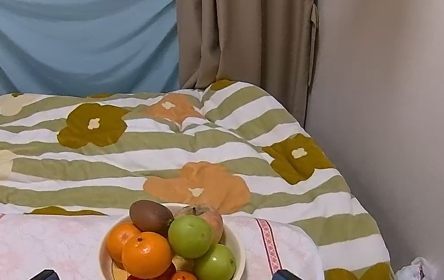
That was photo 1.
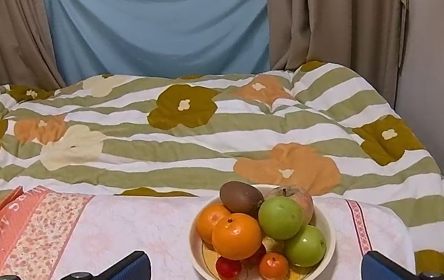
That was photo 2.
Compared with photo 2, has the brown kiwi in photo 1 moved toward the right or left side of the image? left
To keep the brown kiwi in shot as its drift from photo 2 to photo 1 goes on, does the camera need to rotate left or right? left
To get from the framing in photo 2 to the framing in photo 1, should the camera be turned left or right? right
